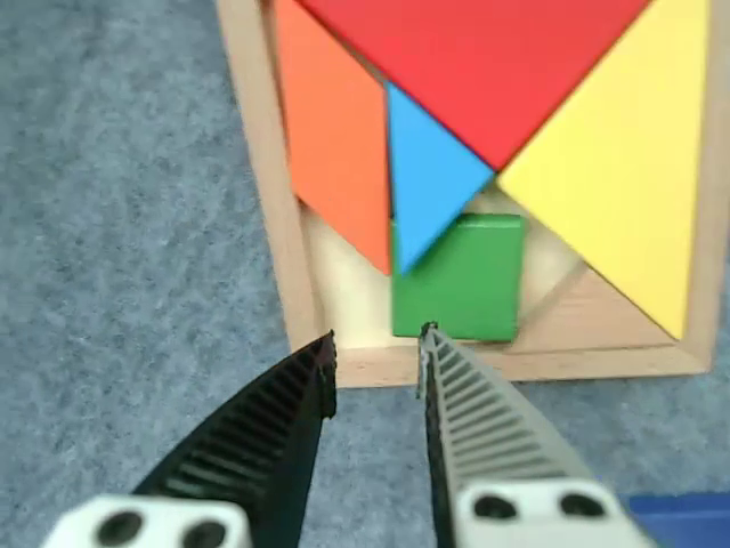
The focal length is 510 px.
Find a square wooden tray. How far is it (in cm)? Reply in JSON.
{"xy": [564, 351], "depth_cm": 14.7}
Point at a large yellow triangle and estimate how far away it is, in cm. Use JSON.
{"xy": [607, 174], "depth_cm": 12.7}
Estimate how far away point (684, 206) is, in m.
0.128
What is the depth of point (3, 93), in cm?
14.0
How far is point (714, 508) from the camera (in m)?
0.163
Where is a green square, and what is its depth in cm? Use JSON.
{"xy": [462, 288], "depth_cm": 14.0}
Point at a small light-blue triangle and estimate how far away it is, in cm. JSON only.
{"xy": [437, 176], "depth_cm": 12.8}
